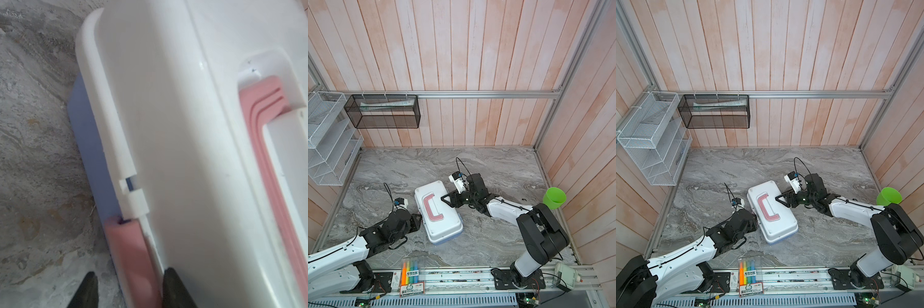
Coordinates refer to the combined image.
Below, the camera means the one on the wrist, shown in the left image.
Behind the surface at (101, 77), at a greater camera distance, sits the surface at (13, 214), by 27 mm.
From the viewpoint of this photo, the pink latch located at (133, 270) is 95 mm away.
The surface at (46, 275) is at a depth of 136 mm.
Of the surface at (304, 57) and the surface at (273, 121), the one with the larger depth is the surface at (304, 57).
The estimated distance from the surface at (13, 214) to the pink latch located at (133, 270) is 97 mm.
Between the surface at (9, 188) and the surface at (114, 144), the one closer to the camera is the surface at (114, 144).
